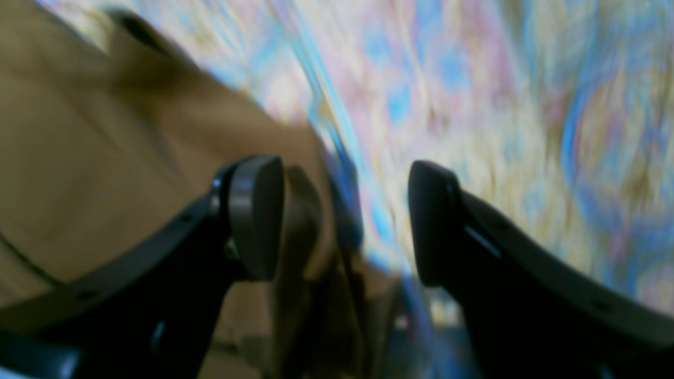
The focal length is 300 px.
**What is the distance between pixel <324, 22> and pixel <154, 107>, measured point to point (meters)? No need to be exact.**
Close to 0.11 m.

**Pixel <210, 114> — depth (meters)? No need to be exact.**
I'd say 0.16 m.

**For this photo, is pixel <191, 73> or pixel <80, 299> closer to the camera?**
It's pixel <80, 299>.

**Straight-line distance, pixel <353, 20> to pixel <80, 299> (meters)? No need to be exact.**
Somewhere around 0.17 m.

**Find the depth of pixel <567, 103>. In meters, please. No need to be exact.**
0.15 m or so.

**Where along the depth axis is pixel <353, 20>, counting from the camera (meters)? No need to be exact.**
0.17 m from the camera.

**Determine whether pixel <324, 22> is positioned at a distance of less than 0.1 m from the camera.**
No

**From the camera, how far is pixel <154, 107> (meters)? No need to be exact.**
0.17 m, roughly.

